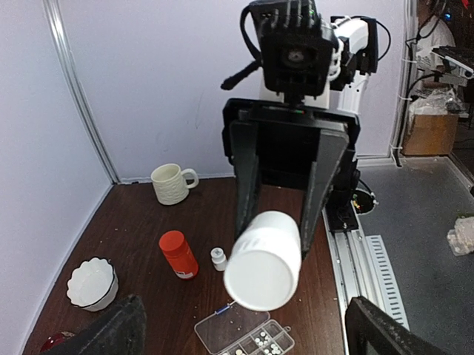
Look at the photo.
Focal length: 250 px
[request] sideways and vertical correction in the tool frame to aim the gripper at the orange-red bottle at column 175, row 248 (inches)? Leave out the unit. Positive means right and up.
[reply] -5.2, -8.0
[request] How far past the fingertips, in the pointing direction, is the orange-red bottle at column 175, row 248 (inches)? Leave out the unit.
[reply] 11.4
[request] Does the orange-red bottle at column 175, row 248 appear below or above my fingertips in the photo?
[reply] above
